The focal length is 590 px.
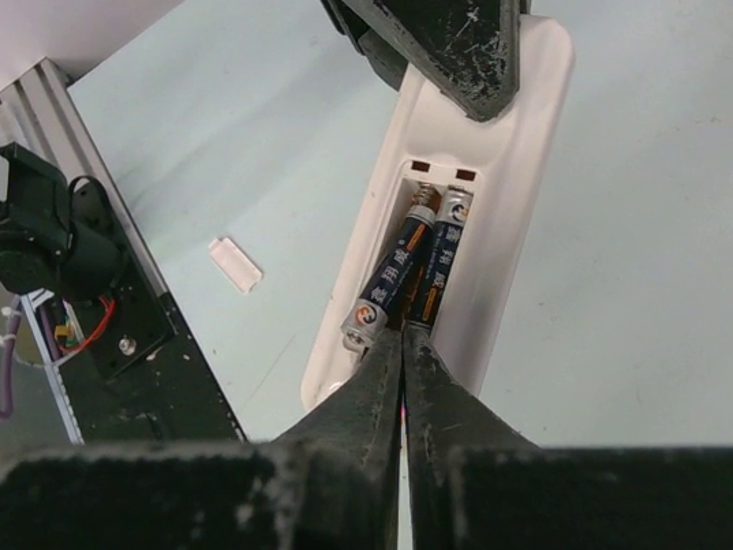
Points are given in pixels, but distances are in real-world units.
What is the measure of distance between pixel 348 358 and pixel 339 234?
13.46 inches

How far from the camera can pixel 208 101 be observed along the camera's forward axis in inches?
23.34

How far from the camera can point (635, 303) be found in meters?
0.394

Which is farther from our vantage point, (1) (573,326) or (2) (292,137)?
(2) (292,137)

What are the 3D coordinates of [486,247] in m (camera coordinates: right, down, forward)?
(0.032, -0.007, 0.153)

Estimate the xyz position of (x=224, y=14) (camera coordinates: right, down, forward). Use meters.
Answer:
(-0.151, -0.278, 0.632)

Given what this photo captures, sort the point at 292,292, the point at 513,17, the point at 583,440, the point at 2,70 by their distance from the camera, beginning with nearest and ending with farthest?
the point at 513,17 → the point at 583,440 → the point at 292,292 → the point at 2,70

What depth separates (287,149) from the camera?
1.770ft

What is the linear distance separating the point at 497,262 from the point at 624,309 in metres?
0.283

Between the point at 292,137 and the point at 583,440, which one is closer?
the point at 583,440

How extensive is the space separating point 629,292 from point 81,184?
0.521m

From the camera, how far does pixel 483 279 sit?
6.00 inches

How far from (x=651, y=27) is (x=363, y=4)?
400mm

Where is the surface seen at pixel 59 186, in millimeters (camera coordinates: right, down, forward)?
(-232, -67, 458)

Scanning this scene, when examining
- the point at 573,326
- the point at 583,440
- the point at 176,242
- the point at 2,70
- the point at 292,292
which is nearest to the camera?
the point at 583,440

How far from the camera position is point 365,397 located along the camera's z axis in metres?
0.096

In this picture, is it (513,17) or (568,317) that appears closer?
(513,17)

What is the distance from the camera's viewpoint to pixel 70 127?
0.640m

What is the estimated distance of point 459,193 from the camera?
155 millimetres

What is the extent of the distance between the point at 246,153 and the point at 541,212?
0.909ft

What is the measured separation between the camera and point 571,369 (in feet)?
1.291

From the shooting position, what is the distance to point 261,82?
579 mm

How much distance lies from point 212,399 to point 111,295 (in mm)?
140
